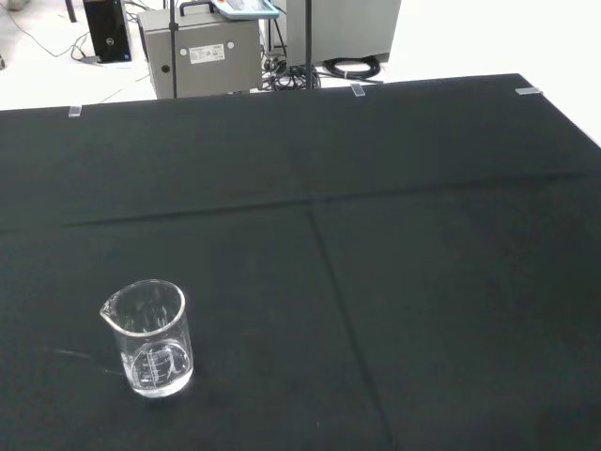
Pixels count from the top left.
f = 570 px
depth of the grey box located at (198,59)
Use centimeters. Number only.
207.8
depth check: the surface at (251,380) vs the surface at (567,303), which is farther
surface at (567,303)
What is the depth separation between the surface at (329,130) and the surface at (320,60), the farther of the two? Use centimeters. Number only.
175.6
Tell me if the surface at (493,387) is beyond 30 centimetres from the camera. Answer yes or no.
yes
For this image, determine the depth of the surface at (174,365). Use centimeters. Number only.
54.3
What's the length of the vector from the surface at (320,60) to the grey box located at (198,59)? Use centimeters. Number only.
80.9
